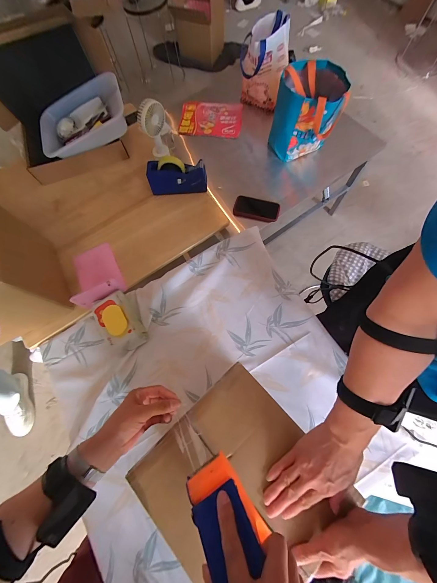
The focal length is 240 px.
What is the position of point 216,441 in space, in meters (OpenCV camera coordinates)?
(-0.003, 0.248, 0.396)

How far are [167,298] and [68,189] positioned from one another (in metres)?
0.599

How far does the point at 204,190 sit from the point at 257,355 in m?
0.597

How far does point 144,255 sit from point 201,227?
227 millimetres

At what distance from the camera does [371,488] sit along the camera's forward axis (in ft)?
1.824

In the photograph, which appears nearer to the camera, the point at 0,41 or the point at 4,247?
the point at 4,247

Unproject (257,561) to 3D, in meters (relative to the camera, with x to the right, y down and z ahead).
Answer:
(0.038, 0.265, 0.236)

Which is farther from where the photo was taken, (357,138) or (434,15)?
(434,15)

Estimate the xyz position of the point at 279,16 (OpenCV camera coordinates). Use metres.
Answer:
(0.231, -1.039, 0.908)

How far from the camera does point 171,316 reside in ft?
2.379

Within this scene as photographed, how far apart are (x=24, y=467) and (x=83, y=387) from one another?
29.71 inches

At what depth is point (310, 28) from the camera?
1797mm

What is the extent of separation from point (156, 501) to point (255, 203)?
86.3 centimetres

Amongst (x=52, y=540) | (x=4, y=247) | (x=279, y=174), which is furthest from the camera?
(x=279, y=174)

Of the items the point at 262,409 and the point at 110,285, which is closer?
the point at 262,409

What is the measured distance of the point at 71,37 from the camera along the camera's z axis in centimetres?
76.7

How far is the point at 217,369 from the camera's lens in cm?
67.5

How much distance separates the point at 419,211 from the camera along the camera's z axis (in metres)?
1.299

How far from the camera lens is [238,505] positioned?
27.8 centimetres

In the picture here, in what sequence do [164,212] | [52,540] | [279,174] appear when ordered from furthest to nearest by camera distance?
[279,174] > [164,212] > [52,540]

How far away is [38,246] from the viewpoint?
2.476 feet

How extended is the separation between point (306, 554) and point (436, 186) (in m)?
1.746

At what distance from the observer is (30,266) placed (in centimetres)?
63.8
